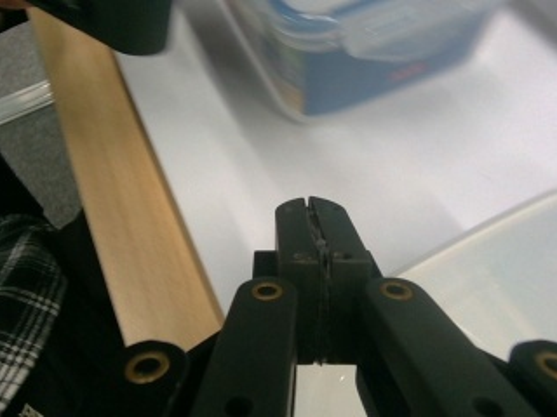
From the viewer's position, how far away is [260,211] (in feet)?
0.591

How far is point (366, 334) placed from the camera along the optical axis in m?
0.072

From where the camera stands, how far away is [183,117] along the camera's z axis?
20.5 centimetres

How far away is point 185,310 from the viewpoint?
0.169m

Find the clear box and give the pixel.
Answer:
(368, 52)

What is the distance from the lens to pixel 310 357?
0.082 meters

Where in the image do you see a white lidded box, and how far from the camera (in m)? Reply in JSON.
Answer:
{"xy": [552, 280], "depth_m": 0.158}

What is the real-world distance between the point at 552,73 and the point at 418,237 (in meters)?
0.122

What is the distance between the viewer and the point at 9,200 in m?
0.357

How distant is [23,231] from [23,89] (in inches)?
37.33

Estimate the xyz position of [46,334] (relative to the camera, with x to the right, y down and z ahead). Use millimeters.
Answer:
(-142, 77, 227)

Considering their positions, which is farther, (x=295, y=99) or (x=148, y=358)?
(x=295, y=99)

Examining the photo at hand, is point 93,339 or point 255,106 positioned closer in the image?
point 255,106

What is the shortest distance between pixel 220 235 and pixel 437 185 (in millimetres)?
105

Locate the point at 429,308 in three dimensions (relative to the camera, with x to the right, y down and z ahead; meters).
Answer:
(0.027, 0.018, 0.068)

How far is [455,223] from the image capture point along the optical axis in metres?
0.171

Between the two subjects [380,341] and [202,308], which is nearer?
[380,341]

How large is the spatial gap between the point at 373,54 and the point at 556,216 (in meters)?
0.109

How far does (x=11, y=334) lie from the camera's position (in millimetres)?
215
